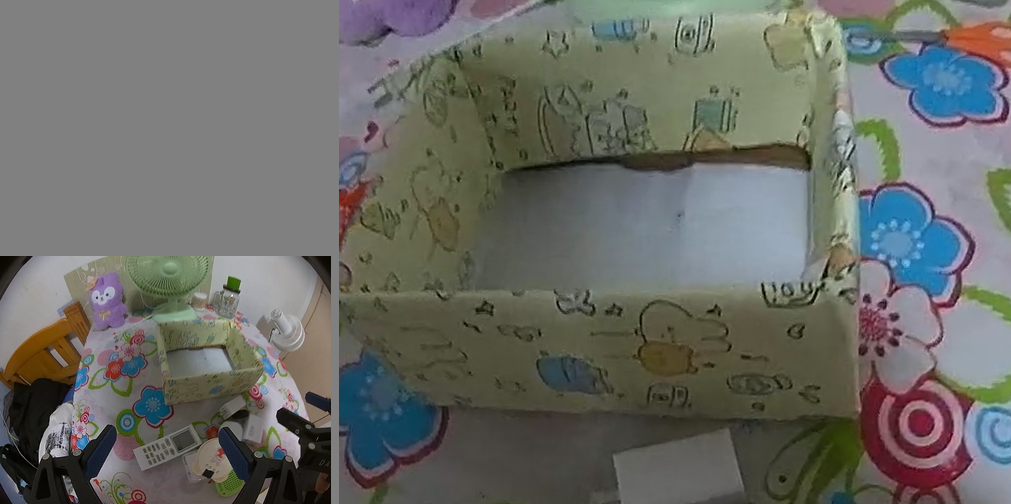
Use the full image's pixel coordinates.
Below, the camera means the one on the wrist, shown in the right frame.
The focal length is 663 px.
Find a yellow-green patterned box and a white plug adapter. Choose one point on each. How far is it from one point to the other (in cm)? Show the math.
Yellow-green patterned box: at (600, 349), depth ≈ 22.2 cm
White plug adapter: at (678, 479), depth ≈ 23.4 cm
Difference across the image ≈ 5.4 cm
Depth difference = 23.4 - 22.2 = 1.2 cm
Distance = √(difference across the image² + depth difference²) = √(5.4² + 1.2²) = 5.5 cm
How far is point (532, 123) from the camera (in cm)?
31.4
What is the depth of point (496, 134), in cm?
32.0
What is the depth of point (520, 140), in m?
0.323
